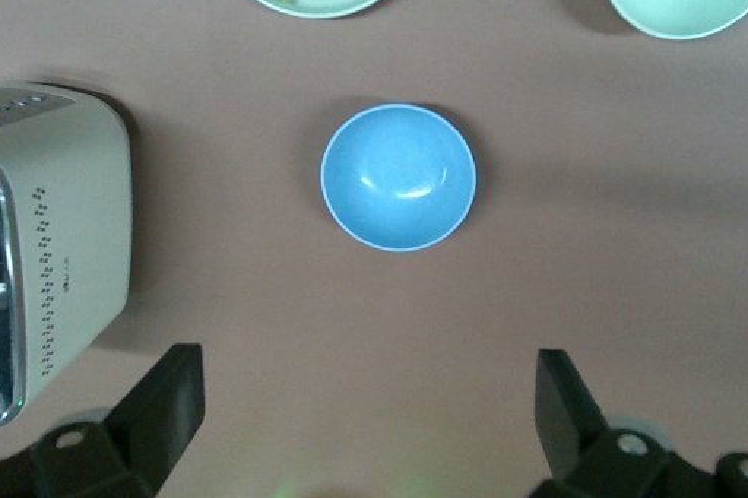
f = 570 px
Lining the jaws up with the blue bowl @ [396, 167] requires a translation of 0.0 centimetres to the right and 2.8 centimetres up.
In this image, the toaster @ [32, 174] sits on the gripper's left.
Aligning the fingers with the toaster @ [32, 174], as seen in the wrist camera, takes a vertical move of 3.4 centimetres up.
